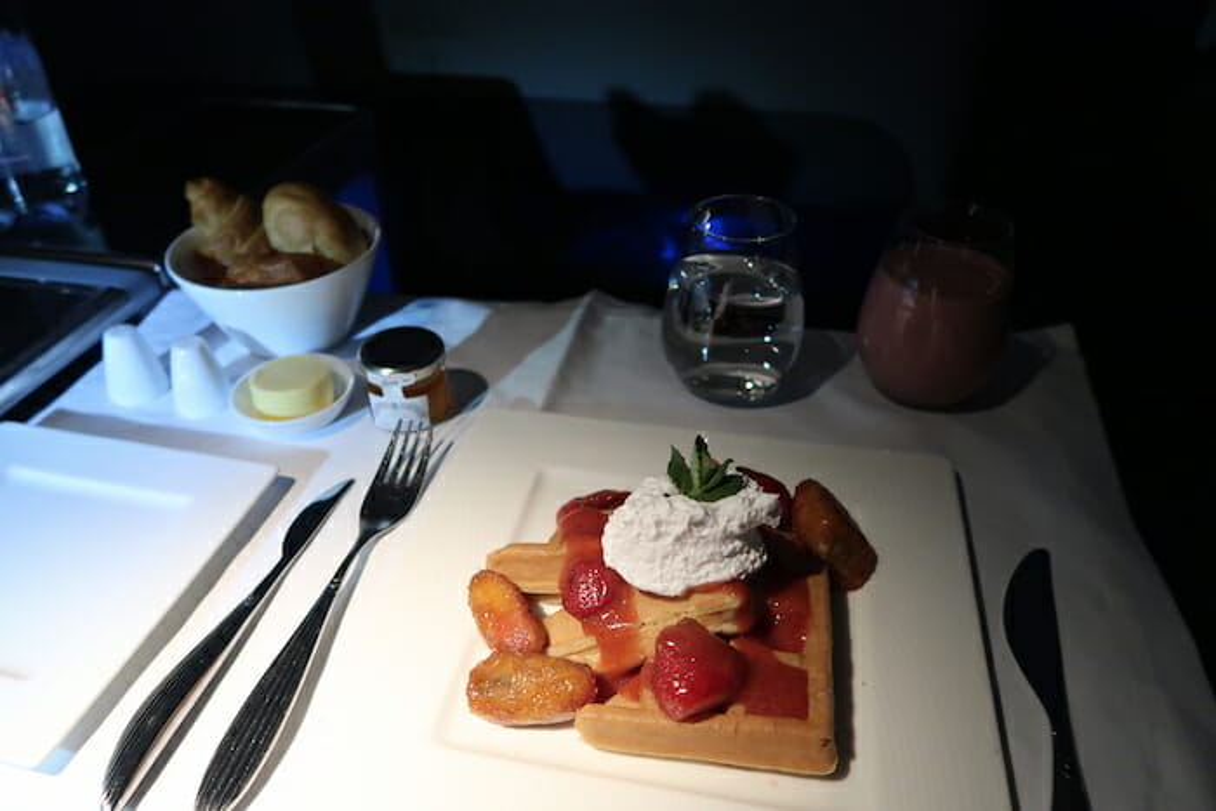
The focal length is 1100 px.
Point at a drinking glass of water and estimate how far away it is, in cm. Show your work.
Location: (735, 301)
Opposite edges: (726, 403), (744, 195)
Apparent span = √((744 - 726)² + (403 - 195)²) = 209 px
True span ≈ 10.6 cm
Distance from the camera = focal length · true span / apparent span = 1100 · 10.6 / 209 = 55.8 cm
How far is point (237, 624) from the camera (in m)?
0.459
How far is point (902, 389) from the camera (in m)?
0.571
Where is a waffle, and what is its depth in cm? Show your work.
Location: (735, 721)
Opposite edges: (589, 742), (829, 693)
Apparent span = √((829 - 589)² + (742 - 693)²) = 245 px
True span ≈ 9.0 cm
Distance from the camera = focal length · true span / apparent span = 1100 · 9.0 / 245 = 40.4 cm
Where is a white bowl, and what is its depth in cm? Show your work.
Location: (282, 303)
Opposite edges: (169, 276), (362, 299)
Apparent span = √((362 - 169)² + (299 - 276)²) = 194 px
True span ≈ 10.4 cm
Distance from the camera = focal length · true span / apparent span = 1100 · 10.4 / 194 = 59.0 cm
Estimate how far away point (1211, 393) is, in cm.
80.5
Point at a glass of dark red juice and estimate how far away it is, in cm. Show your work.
Location: (938, 304)
Opposite edges: (909, 405), (970, 204)
Apparent span = √((970 - 909)² + (405 - 204)²) = 210 px
True span ≈ 10.4 cm
Distance from the camera = focal length · true span / apparent span = 1100 · 10.4 / 210 = 54.5 cm
